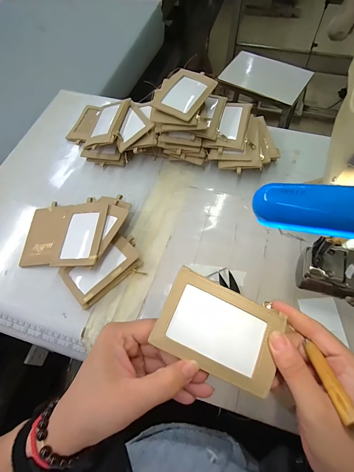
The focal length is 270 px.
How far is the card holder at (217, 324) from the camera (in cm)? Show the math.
Edges: (160, 313), (276, 370)
Actual size ≈ 11.3 cm
Size in pixels = sqrt((276 - 160)^2 + (370 - 313)^2) = 129 px
Depth = focal length * actual size / size in pixels = 270 * 11.3 / 129 = 23.7 cm
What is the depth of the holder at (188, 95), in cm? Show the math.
Edges: (198, 72), (167, 114)
Actual size ≈ 8.8 cm
Size in pixels = sqrt((198 - 167)^2 + (114 - 72)^2) = 52 px
Depth = focal length * actual size / size in pixels = 270 * 8.8 / 52 = 45.7 cm
